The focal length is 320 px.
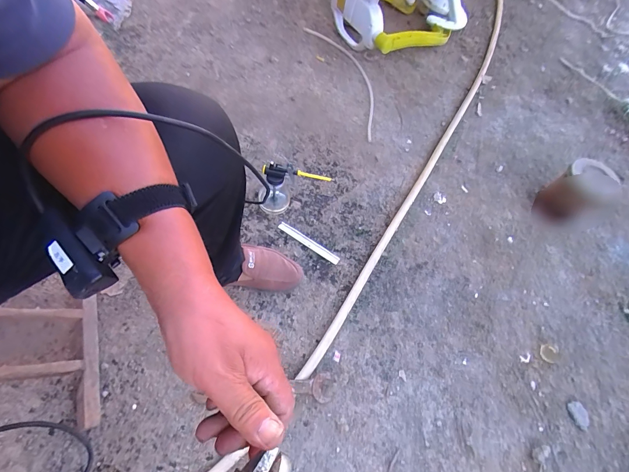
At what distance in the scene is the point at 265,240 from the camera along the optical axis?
2.712 feet

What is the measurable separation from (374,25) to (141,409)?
4.439ft

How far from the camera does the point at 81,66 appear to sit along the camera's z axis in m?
0.242

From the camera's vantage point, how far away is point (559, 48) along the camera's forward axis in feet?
3.579

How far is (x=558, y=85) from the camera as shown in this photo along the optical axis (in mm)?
1062

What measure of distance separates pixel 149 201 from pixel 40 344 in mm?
639

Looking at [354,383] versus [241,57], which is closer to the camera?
[354,383]

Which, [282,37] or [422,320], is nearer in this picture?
[422,320]

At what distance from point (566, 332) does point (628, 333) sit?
0.451 ft

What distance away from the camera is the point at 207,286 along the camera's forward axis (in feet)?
0.795

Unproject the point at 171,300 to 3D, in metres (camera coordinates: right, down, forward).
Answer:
(-0.102, 0.046, 0.229)

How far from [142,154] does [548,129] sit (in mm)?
1139

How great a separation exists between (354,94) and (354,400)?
93.2 cm

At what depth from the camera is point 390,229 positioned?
2.708ft

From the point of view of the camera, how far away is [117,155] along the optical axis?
247 mm

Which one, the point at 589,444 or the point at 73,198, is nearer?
the point at 73,198

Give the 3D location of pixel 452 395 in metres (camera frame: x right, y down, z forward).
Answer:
(0.285, 0.329, 0.670)

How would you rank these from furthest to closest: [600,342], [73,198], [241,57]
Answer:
1. [241,57]
2. [600,342]
3. [73,198]

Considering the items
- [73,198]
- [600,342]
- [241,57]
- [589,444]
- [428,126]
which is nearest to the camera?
[73,198]

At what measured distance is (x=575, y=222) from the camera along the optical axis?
2.833 feet

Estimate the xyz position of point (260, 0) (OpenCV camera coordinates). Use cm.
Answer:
(-24.5, -105.0, 146.2)

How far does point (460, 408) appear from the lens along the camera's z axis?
0.658 meters

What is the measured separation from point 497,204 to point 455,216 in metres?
0.123
